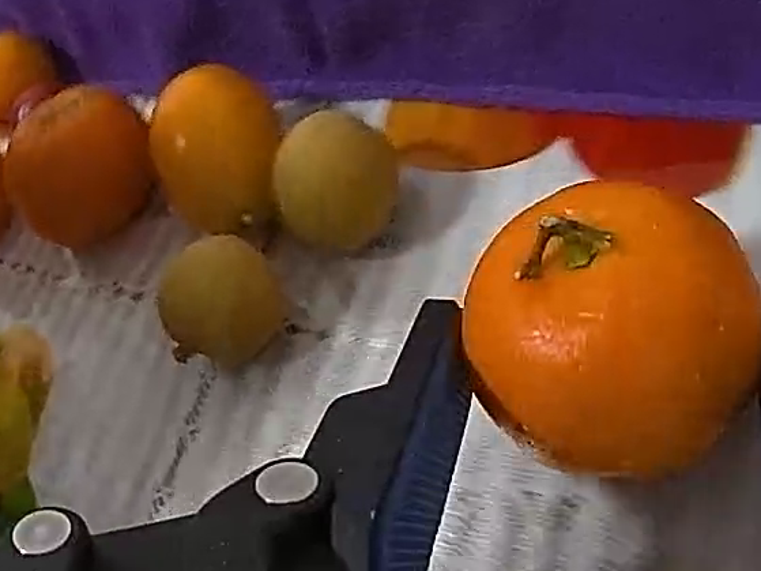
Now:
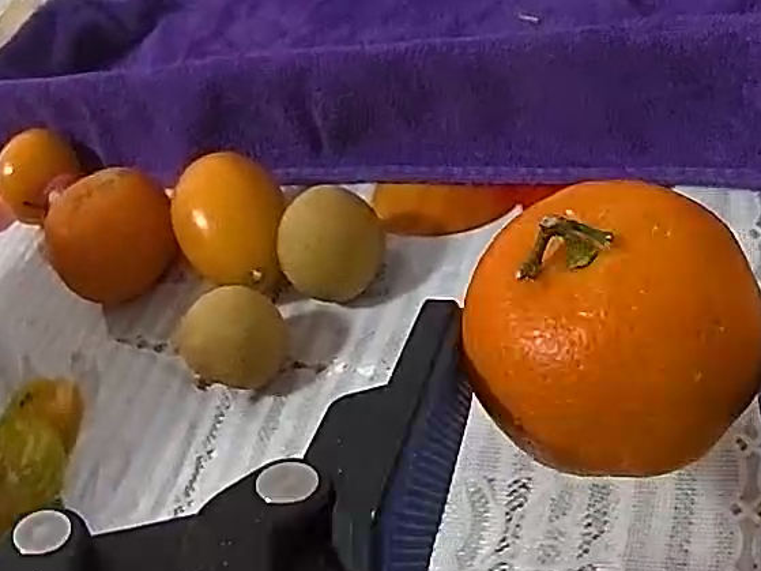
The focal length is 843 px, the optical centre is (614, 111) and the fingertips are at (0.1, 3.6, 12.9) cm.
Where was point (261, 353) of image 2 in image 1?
[254, 322]
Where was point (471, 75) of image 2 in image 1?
out of view
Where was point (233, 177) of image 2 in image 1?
[220, 99]
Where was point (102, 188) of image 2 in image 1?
[70, 111]
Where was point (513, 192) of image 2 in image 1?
[558, 122]
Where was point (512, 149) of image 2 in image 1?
[559, 69]
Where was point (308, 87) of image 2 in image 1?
out of view
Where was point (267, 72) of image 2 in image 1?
out of view
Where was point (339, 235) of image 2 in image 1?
[345, 174]
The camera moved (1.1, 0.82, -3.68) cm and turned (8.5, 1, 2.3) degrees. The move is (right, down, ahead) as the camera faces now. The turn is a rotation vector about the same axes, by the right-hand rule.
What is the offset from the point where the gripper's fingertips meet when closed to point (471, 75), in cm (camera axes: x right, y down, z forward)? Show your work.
Same point in image 1: out of view, so can't triangulate
Estimated depth ≈ 20.3 cm
Right of the camera = (x - centre x) * depth / focal length = (471 - 614) * 20.3 / 843 = -3.4 cm
Down from the camera = (y - centre y) * depth / focal length = (75 - 111) * 20.3 / 843 = -0.9 cm
From the fingertips = (right, down, depth) - fingertips = (-3.4, -0.9, 20.3) - (0.1, 3.6, 12.9) = (-3.5, -4.5, 7.4) cm
Between the fingers? no
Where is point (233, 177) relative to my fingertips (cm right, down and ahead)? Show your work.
Same point in image 1: (220, 99)
Lens distortion: too large to triangulate
Estimated depth ≈ 20.1 cm
Right of the camera ≈ -9.8 cm
Down from the camera ≈ 1.7 cm
From the fingertips = (right, down, depth) - fingertips = (-9.8, 1.7, 20.1) - (0.1, 3.6, 12.9) = (-9.9, -1.9, 7.2) cm
Between the fingers? no
